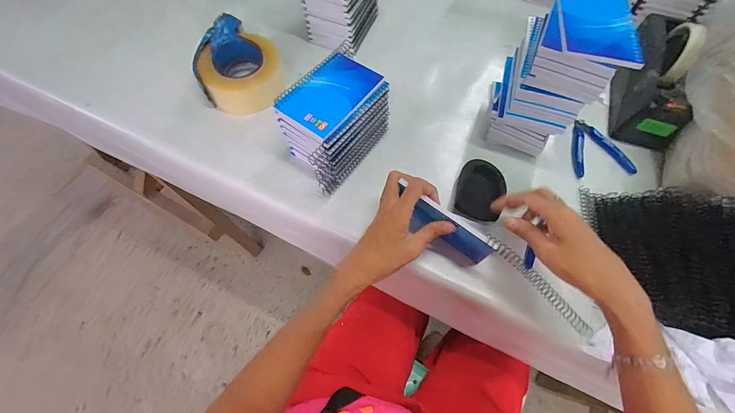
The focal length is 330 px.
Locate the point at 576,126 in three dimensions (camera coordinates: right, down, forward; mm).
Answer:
(329, -125, 516)

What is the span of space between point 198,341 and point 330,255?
861 mm

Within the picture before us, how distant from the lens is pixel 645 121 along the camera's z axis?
0.471m

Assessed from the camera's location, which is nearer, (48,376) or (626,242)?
(626,242)

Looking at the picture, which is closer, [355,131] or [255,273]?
[355,131]

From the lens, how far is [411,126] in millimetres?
515

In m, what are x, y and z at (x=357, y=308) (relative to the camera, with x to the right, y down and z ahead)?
(-0.019, 0.185, 0.596)

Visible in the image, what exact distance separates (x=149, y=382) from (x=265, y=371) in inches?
37.33

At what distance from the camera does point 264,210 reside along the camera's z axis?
49.7 centimetres

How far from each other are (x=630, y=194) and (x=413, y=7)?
1.602 feet

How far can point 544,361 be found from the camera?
18.17 inches

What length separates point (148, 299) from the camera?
1.113m

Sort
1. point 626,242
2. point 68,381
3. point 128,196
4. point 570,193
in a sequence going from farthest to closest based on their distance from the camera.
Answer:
point 128,196, point 68,381, point 570,193, point 626,242

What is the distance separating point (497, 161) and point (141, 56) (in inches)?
25.20

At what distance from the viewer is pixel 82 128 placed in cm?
57.3

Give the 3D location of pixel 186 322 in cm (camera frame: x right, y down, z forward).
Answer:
(-60.2, 38.7, 109.3)

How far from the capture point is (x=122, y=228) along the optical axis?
1.178 metres

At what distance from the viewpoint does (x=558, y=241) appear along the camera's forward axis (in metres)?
0.321

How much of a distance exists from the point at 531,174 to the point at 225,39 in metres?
0.509

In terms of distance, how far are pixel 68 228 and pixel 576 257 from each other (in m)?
1.488

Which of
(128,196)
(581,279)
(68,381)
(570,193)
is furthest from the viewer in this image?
(128,196)

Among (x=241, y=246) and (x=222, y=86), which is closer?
(x=222, y=86)

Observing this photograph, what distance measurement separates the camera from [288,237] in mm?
495
